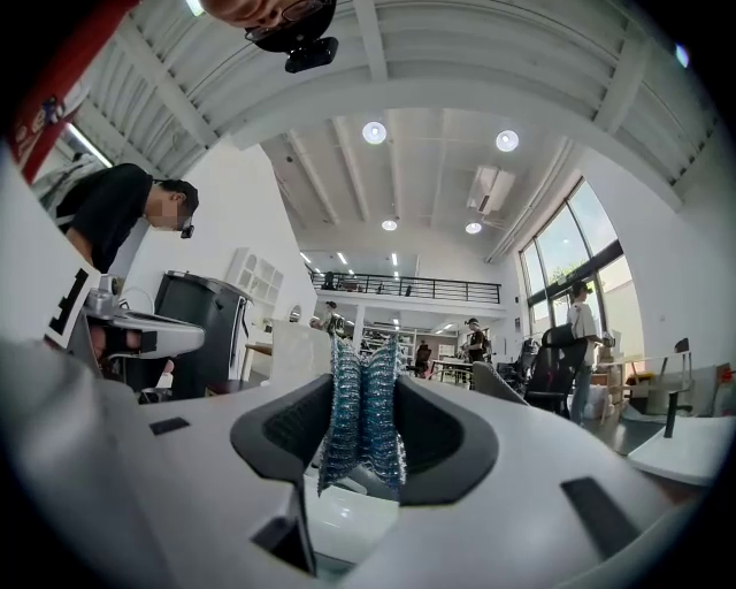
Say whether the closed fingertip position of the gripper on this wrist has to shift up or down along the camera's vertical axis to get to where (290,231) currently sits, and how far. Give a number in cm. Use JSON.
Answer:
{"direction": "up", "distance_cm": 135.0}

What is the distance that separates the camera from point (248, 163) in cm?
199.2

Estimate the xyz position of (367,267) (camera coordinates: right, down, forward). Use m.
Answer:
(-0.093, -1.083, 6.828)

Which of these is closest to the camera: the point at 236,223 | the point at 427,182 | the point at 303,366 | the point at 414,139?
the point at 303,366

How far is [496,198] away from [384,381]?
17.616 feet

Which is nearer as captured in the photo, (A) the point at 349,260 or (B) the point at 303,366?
(B) the point at 303,366

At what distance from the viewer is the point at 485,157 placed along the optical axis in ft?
10.281

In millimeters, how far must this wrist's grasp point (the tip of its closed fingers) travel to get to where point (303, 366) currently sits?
890

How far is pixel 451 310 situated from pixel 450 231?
2.841m

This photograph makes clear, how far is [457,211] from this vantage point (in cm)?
496.5

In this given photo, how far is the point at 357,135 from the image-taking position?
3.653 m

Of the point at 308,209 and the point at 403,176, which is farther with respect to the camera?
the point at 308,209

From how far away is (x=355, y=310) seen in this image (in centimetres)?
601.7

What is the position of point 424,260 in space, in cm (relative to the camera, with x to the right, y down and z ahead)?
(188.2, -117.0, 573.5)

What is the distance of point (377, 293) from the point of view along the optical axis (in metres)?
5.802

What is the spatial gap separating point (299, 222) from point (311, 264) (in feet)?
5.814

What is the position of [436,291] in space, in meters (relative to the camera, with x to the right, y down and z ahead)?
(2.175, -0.103, 5.477)

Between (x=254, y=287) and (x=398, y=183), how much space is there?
470.6 cm

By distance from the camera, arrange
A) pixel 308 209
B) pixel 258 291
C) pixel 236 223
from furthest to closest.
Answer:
pixel 308 209, pixel 258 291, pixel 236 223

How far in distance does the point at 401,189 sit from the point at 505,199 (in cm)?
300.8

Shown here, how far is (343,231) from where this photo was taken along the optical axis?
6.536 meters

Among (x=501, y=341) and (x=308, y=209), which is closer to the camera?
(x=501, y=341)

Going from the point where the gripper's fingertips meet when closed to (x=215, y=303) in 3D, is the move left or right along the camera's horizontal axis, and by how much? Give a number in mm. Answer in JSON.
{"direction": "left", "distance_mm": 964}

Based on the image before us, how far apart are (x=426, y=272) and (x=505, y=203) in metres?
3.181

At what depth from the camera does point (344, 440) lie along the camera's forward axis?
3.06 inches

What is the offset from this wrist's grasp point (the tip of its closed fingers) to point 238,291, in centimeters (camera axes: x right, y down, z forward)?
(-95.6, -7.6, 99.8)

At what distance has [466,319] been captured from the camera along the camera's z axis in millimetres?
5267
